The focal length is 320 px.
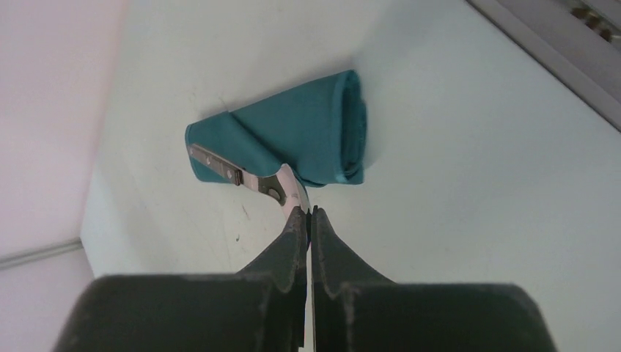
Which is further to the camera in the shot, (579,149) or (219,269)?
(219,269)

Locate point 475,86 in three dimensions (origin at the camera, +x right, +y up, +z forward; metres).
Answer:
(0.115, 0.062, 0.218)

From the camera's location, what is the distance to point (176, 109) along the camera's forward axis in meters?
0.489

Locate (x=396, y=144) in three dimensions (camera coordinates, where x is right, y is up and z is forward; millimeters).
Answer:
(71, 26, 263)

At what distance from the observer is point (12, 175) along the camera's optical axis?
692 millimetres

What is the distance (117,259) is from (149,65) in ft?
1.691

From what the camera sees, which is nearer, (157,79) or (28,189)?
(157,79)

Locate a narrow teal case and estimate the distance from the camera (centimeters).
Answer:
(307, 140), 29.1 centimeters

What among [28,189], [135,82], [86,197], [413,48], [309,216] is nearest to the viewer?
[309,216]

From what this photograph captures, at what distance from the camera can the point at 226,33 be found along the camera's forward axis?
1.263 ft

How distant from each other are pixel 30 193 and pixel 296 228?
0.933 metres

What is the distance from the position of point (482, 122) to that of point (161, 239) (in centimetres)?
57.1

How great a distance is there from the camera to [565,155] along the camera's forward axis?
7.51 inches

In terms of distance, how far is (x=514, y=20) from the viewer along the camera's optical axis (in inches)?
7.82

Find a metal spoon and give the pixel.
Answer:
[255, 178]

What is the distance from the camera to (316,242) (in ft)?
0.328

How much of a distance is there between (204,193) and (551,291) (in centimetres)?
41.5

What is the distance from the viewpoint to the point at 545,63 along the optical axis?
7.54 inches

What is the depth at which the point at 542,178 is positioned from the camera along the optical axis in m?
0.200
